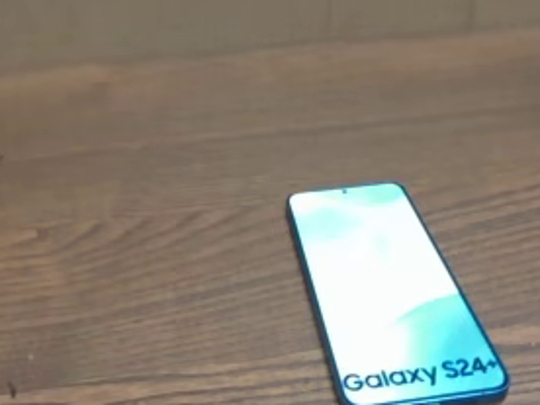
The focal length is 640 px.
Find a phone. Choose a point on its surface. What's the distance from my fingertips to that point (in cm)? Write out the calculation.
Where the fingertips would meet: pixel (233, 347), depth ≈ 9.5 cm
Phone: pixel (409, 353), depth ≈ 29.2 cm
Ahead = object depth - fingertip depth = 29.2 - 9.5 = 19.7 cm
Right of the fingertips ≈ 7.9 cm
Down from the fingertips ≈ 7.3 cm
Distance = √(ahead² + right² + down²) = √(19.7² + 7.9² + 7.3²) = 22.4 cm
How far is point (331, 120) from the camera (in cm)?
50.2
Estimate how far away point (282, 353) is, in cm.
30.7
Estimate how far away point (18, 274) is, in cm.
36.3
